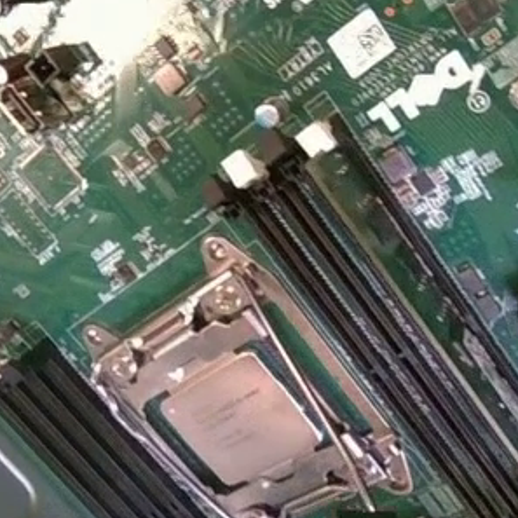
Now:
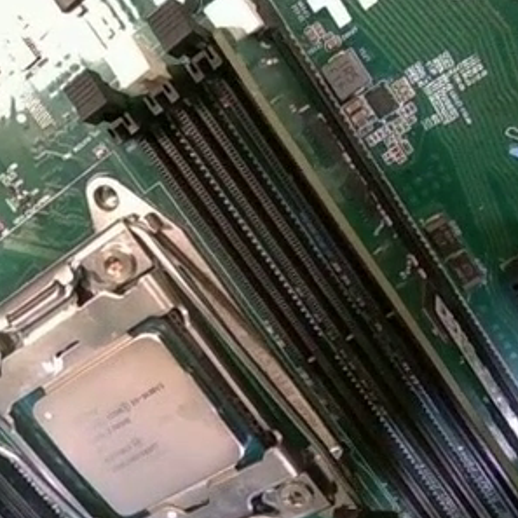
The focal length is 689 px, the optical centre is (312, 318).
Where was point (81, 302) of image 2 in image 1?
[197, 329]
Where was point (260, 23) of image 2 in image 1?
[334, 143]
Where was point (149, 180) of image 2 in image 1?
[248, 238]
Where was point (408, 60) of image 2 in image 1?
[443, 154]
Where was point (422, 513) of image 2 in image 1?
[457, 485]
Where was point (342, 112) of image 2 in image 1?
[393, 191]
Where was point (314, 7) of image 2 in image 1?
[372, 118]
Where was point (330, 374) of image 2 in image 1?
[386, 381]
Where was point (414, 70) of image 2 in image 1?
[447, 161]
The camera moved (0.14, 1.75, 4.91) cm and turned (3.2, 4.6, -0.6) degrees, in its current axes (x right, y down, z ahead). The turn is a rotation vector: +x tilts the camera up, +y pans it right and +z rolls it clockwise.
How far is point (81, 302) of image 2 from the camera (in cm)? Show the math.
Match in image 1: (197, 329)
Lens distortion: small
Corrected for the turn = (197, 329) rotated by (-3.2, -4.6, 0.6) degrees = (139, 367)
Disparity in y = 367 - 302 = 65 px
Pixels from centre = 367 - 318 = 49 px
Depth = (focal length * move down - pixels from centre * move ahead) / disparity = (689 * 1.75 - 49 * 4.91) / 65 = (1205.75 - 240.59) / 65 = 965.16 / 65 = 14.8 cm
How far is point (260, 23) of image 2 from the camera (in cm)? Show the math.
Match in image 1: (334, 143)
Lens distortion: small
Corrected for the turn = (334, 143) rotated by (-3.2, -4.6, 0.6) degrees = (280, 183)
Disparity in y = 183 - 23 = 160 px
Pixels from centre = 183 - 318 = -135 px
Depth = (focal length * move down - pixels from centre * move ahead) / disparity = (689 * 1.75 - (-135) * 4.91) / 160 = (1205.75 - (-662.85)) / 160 = 1868.6 / 160 = 11.7 cm
